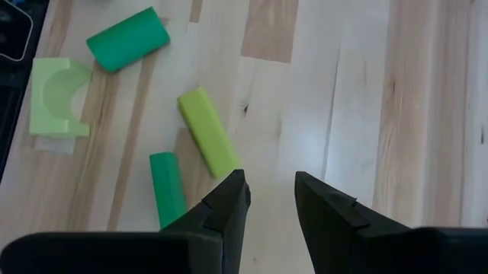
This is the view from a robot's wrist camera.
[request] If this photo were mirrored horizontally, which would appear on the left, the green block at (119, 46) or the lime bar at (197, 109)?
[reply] The lime bar.
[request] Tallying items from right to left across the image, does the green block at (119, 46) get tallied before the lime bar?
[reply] No.
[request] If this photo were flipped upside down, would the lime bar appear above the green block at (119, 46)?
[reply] Yes.
